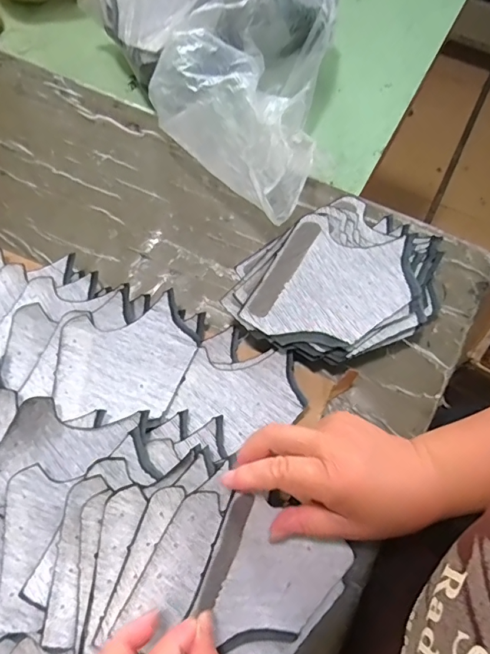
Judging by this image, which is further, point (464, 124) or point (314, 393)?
point (464, 124)

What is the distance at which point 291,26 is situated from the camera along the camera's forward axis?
445 millimetres

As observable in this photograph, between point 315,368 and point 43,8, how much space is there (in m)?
0.585

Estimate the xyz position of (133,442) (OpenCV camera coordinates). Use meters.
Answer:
(-0.082, 0.085, 0.332)

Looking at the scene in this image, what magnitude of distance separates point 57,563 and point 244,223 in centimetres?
31.1

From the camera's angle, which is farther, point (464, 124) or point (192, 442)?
point (464, 124)

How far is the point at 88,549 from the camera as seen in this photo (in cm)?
30.6

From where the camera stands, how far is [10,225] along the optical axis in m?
0.435

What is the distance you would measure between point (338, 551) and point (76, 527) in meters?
0.185

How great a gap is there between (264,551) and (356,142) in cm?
42.7

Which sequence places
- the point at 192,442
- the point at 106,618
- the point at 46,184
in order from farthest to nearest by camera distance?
the point at 46,184, the point at 192,442, the point at 106,618

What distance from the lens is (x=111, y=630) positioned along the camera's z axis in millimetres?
289

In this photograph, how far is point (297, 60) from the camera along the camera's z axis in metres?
0.467

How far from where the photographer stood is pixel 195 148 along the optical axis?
39.9cm

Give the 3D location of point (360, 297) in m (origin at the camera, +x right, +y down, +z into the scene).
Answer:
(0.091, -0.023, 0.357)

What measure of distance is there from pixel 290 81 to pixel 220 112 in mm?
156

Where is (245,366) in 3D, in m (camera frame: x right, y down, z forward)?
(0.001, 0.033, 0.370)

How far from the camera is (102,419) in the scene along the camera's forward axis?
339 mm

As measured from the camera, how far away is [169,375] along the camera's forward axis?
1.188 ft

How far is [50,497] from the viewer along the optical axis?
319mm

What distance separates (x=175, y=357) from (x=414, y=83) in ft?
1.431

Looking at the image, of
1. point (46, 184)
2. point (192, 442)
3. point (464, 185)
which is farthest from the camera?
point (464, 185)

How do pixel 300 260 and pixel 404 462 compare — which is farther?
pixel 300 260
